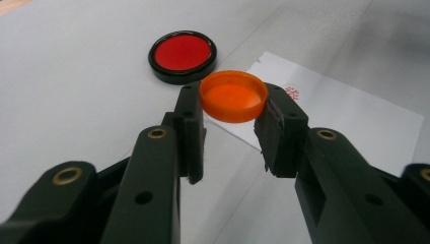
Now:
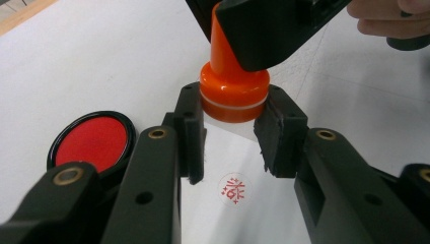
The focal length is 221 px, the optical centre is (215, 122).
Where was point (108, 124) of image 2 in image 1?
[194, 40]
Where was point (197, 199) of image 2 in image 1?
hidden
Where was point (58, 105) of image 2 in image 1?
[146, 27]
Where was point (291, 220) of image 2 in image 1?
[333, 116]
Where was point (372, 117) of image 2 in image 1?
[402, 65]
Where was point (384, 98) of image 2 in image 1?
[414, 54]
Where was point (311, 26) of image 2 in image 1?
moved
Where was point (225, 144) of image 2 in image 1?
[284, 67]
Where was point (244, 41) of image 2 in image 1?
moved
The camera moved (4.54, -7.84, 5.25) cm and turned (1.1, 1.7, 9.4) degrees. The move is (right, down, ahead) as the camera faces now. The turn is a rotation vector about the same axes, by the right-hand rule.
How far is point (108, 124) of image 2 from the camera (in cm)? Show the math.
Same point in image 1: (194, 40)
Lens distortion: small
With the camera's turn undone = (194, 40) rotated by (-1.1, -1.7, -9.4) degrees = (175, 49)
Disparity in y = 49 - 124 = -75 px
Pixels from centre = 49 - 122 = -73 px
Depth = (focal length * move down - pixels from centre * move ahead) / disparity = (221 * (-7.84) - (-73) * 5.25) / (-75) = (-1732.64 - (-383.25)) / (-75) = -1349.39 / (-75) = 18.0 cm
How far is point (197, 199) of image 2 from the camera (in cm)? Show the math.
Same point in image 1: hidden, so can't triangulate
Estimated depth: about 15.0 cm
